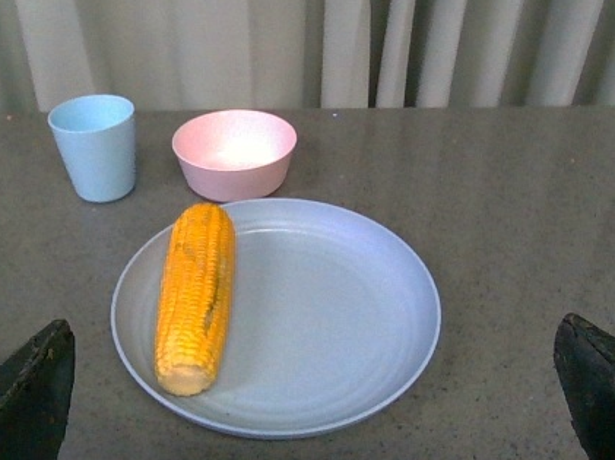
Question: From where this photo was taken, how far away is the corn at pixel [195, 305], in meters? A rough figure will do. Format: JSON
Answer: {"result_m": 0.37}

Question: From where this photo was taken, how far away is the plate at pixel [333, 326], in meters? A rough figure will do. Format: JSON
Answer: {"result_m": 0.41}

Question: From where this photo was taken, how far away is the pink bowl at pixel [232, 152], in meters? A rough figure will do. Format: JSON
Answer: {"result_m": 0.60}

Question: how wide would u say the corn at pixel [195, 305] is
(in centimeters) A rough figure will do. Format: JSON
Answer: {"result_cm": 5}

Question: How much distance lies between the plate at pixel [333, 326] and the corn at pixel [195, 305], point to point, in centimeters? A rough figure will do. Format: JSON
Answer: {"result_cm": 10}

